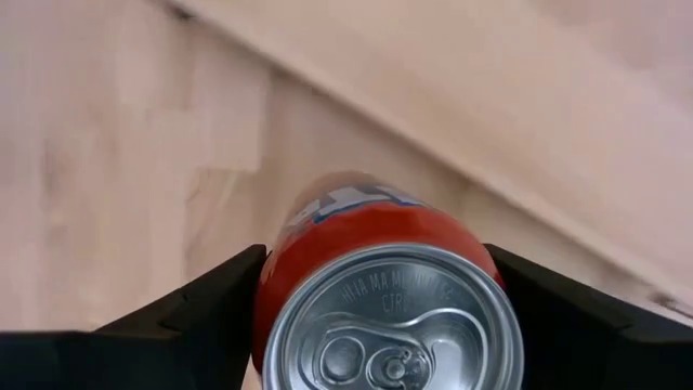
What distance separates the spot at (328, 260) from the camera, in mm? No need to be exact. Reply in plain English.
72 millimetres, roughly.
For the log: distance between the spot at (195, 315) and the spot at (211, 40), in mm? No need to be exact. Reply in plain English.
Around 183 millimetres.
how far is the spot at (121, 205) from the spot at (328, 260) in real life
(Unit: mm) No need to be exact. Reply in plain English.
Around 207 millimetres.
What's the distance from my viewpoint to the spot at (117, 235), in mm? No need to be exact. Reply in plain English.
227 millimetres, roughly.
i need the depth for the spot at (121, 205)
(Unit: mm) No need to be exact. Reply in plain English.
225 millimetres, roughly.
I need to know: is the spot at (200, 121) over 500 millimetres from the camera? Answer yes or no.
no
Report the point-to-point distance between the spot at (42, 114) and the spot at (200, 121). (Unit: mm) No need to be exact. Reply in plain English.
That's roughly 95 millimetres.
Which is the closer of the two, the spot at (195, 315) or the spot at (42, 114)? Reply in plain English.
The spot at (195, 315) is closest.
